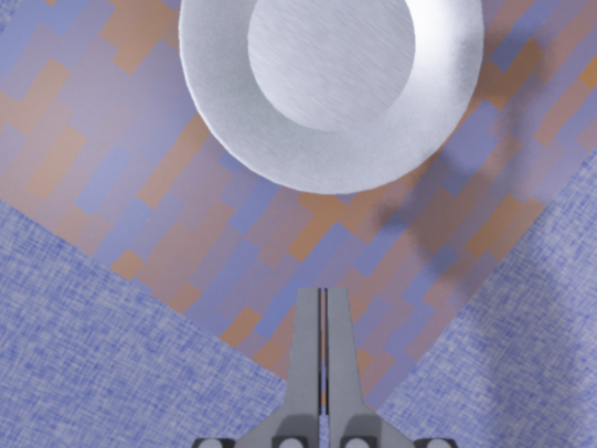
(1) What is the distance between the camera and the plate near (331, 56) (cm)?
Solution: 37.1 cm
(2) How far is pixel (19, 272) from where the picture was taken (cm)?
Solution: 39.5 cm
(3) How far do you reckon the plate near (331, 56) is from pixel (162, 290) (cm)?
Solution: 23.3 cm
(4) What is the depth value of pixel (332, 170) (cm)?
Solution: 38.2 cm
